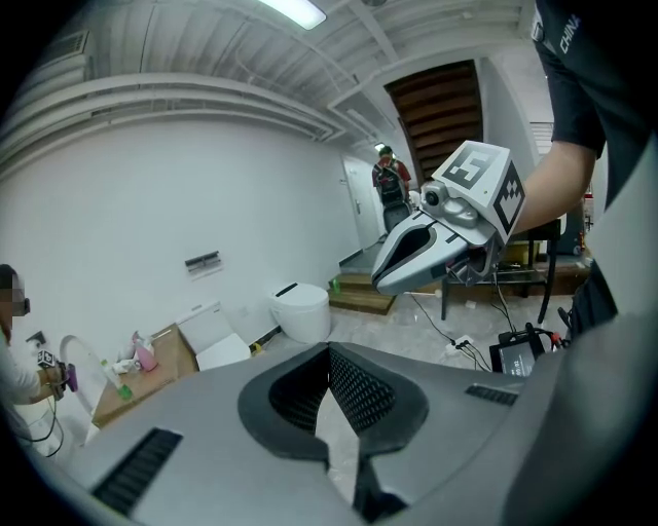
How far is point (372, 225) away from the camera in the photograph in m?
3.73

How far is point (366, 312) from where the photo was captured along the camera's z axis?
1.74 m

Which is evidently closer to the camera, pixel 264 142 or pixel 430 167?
pixel 264 142

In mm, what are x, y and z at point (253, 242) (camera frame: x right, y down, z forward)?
(-809, -227, 1560)

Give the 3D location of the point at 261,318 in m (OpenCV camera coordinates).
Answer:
(-0.743, 0.605, 1.583)

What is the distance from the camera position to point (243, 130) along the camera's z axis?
1396 mm

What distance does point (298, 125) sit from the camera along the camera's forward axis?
182.7 cm

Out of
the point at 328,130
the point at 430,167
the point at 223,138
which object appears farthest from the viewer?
the point at 430,167

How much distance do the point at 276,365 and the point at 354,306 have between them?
1846 millimetres

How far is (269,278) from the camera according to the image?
1.69 m

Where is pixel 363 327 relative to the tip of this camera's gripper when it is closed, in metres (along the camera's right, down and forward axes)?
(0.345, 0.600, 1.413)

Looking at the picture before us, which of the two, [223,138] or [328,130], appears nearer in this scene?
[223,138]

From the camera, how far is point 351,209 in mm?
3057

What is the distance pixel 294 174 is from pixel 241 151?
0.78 metres

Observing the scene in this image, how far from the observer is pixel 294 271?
195.1 cm

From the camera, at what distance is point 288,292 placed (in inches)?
61.52

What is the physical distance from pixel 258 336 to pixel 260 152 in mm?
2189

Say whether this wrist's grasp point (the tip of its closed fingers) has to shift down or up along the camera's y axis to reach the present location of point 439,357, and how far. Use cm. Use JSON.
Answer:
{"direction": "down", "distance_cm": 64.2}

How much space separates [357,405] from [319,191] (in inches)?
103.41

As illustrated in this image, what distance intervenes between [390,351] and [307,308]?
0.78 m

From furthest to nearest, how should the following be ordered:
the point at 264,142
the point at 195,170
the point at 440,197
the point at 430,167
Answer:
1. the point at 430,167
2. the point at 264,142
3. the point at 195,170
4. the point at 440,197

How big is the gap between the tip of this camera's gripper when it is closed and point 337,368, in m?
0.02

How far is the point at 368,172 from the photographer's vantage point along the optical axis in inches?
150.49

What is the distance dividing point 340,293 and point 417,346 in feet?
3.98

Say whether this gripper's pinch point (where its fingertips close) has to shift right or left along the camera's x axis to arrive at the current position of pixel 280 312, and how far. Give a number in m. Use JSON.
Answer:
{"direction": "left", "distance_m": 0.481}

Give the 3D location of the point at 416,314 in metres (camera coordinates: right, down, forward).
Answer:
(0.915, 0.532, 1.463)

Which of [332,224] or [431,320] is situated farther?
[332,224]
